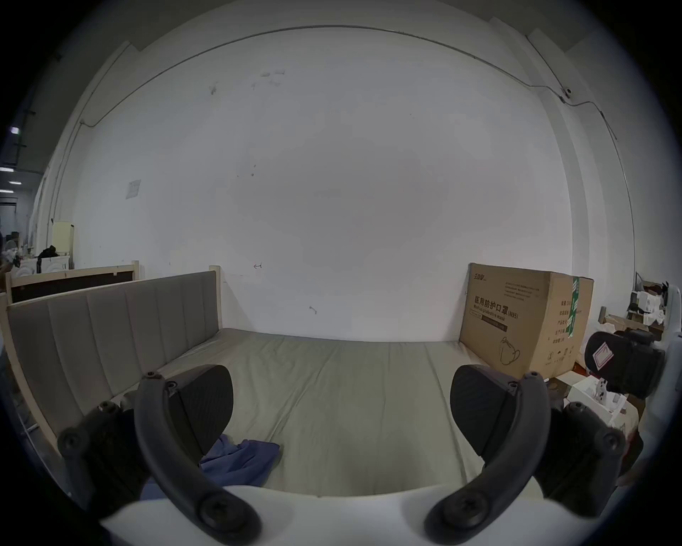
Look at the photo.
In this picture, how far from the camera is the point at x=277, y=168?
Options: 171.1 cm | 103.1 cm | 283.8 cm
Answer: 103.1 cm
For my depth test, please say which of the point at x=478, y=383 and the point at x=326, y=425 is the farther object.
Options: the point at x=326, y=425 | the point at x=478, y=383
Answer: the point at x=326, y=425
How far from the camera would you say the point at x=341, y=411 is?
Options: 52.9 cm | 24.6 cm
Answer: 52.9 cm
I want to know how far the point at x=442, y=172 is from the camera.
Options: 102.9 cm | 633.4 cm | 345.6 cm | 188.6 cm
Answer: 102.9 cm
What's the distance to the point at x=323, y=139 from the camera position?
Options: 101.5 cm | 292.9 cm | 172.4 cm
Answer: 101.5 cm
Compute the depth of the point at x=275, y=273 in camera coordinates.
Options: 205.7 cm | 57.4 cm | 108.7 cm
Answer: 108.7 cm
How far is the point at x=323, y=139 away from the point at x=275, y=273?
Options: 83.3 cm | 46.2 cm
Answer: 83.3 cm
